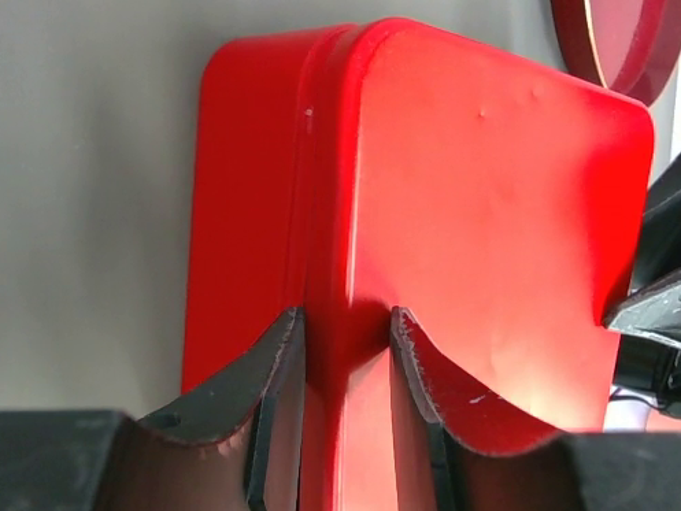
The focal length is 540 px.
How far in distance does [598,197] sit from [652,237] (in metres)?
0.08

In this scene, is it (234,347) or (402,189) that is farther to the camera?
(234,347)

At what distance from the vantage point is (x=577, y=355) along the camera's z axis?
0.23 meters

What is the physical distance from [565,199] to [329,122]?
0.11 metres

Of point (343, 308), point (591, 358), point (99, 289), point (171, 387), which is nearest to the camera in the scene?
point (343, 308)

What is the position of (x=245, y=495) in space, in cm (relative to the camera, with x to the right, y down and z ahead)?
(-1.2, 3.0, 6.7)

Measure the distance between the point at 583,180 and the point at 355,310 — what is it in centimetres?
12.2

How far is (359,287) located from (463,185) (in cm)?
5.0

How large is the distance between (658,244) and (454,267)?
17.2 cm

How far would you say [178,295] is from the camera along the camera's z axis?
7.47 inches

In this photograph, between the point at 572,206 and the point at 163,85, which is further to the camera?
the point at 572,206

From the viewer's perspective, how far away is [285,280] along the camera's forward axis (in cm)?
15.0

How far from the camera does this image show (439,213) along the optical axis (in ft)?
0.51

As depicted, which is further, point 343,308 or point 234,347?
point 234,347

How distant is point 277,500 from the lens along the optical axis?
90 mm

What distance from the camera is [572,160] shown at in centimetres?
19.9

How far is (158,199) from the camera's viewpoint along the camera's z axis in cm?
17.7

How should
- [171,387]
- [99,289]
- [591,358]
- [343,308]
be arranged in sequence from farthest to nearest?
1. [591,358]
2. [171,387]
3. [99,289]
4. [343,308]

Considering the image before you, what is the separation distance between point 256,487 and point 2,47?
132 millimetres

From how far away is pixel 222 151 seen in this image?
6.68 inches

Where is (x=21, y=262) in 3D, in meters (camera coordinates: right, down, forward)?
(-0.090, 0.002, 0.150)

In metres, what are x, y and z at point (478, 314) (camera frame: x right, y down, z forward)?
(0.046, 0.020, 0.178)

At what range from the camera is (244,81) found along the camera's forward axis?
16.2 cm
